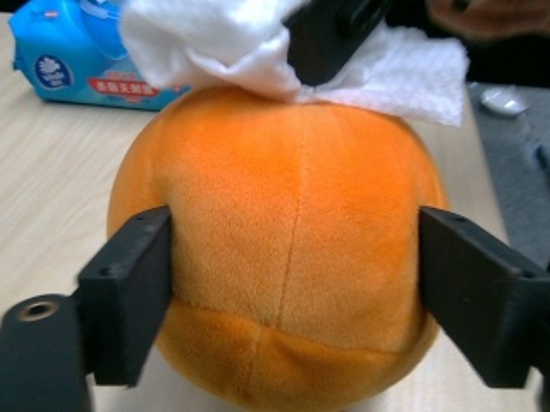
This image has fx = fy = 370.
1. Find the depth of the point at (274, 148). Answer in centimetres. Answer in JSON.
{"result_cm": 8.5}
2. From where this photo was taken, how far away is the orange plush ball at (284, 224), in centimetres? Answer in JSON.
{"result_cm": 7.9}
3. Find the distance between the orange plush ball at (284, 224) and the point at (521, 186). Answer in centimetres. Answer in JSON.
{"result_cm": 135.4}
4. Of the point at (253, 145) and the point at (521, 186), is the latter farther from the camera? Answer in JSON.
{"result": true}
